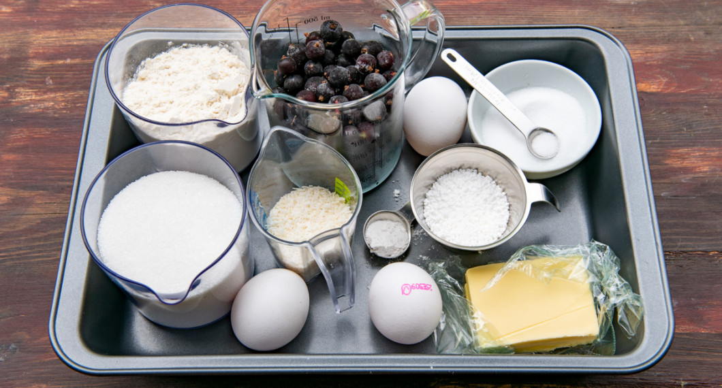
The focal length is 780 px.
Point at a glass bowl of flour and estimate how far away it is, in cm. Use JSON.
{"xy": [187, 79], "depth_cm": 48.3}
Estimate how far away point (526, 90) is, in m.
0.535
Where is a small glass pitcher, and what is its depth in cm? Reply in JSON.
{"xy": [300, 171], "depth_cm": 48.7}
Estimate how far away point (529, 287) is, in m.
0.471
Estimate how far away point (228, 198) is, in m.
0.458
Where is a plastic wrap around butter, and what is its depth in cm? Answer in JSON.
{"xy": [537, 302], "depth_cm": 46.6}
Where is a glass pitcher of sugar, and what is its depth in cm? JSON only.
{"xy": [171, 231], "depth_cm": 44.1}
